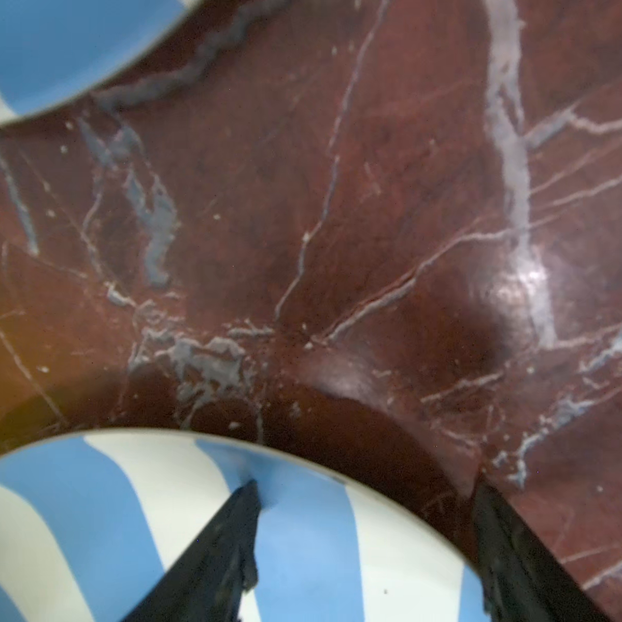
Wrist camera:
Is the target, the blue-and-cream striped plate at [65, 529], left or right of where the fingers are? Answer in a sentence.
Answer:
The blue-and-cream striped plate at [65, 529] is positioned to the gripper's left.
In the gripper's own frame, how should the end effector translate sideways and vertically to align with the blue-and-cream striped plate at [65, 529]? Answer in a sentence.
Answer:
Aligning the claw with the blue-and-cream striped plate at [65, 529] in the end effector's frame takes 92 mm to the left and 21 mm down.
